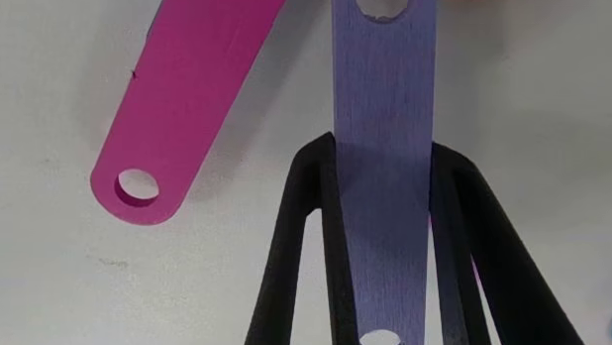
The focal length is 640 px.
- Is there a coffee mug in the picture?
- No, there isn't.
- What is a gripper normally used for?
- It is used to grasp and hold objects so they can be moved.
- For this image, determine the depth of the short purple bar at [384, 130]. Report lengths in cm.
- 11.5 centimetres
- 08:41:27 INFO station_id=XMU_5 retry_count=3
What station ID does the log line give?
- XMU_5
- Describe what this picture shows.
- Black gripper fingers are around a bluish-purple bar with holes, with a magenta bar lying nearby on a pale surface.
